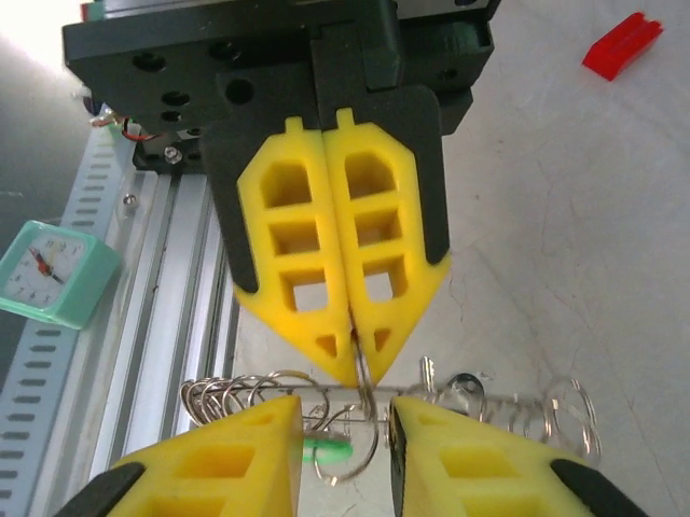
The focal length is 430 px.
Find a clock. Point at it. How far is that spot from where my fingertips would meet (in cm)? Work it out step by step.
Where the fingertips would meet: pixel (346, 419), depth ≈ 9.3 cm
Clock: pixel (56, 269), depth ≈ 28.1 cm
Forward = object depth − fingertip depth = 28.1 − 9.3 = 18.8 cm
Right of the fingertips ≈ -19.1 cm
Down from the fingertips ≈ -2.8 cm
Total distance = √(forward² + right² + down²) = √(18.8² + (-19.1)² + (-2.8)²) = 26.9 cm
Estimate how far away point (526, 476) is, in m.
0.060
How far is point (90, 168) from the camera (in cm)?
35.0
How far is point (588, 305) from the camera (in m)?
0.291
